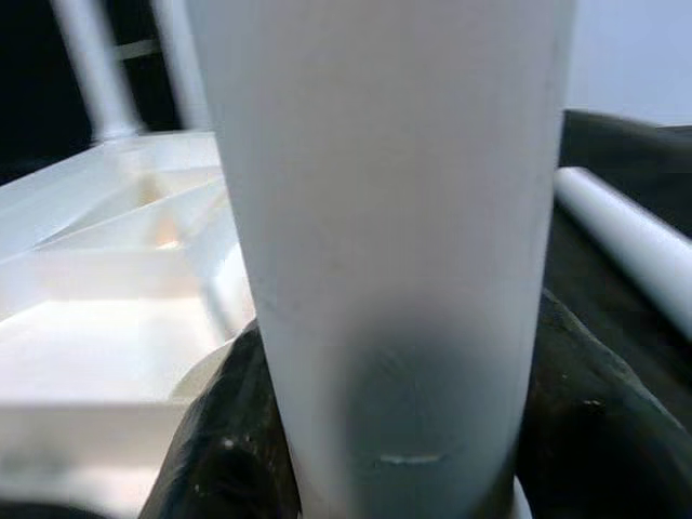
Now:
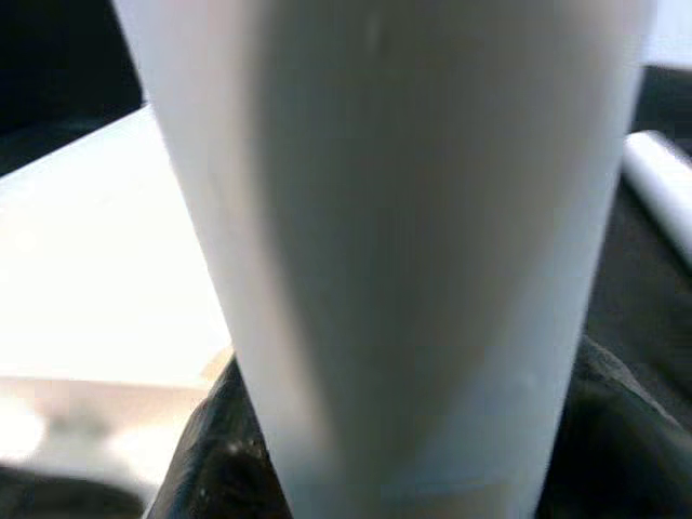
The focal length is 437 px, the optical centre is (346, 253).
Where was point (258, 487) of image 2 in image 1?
on the gripper
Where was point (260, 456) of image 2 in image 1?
on the gripper
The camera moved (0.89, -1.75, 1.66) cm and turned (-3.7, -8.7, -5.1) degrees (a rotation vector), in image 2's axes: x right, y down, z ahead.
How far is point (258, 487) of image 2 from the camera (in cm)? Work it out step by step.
In image 1: it moves with the camera, so can't triangulate
Depth by eye ≈ 5.9 cm
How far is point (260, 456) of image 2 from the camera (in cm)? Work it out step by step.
In image 1: it moves with the camera, so can't triangulate
Depth by eye ≈ 6.0 cm
